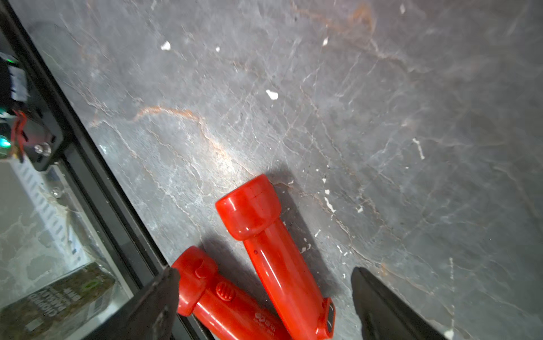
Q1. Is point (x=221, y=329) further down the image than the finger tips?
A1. yes

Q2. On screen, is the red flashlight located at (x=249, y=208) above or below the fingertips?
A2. above

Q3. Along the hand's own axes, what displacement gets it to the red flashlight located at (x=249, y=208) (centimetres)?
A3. left: 1, up: 1 and forward: 4

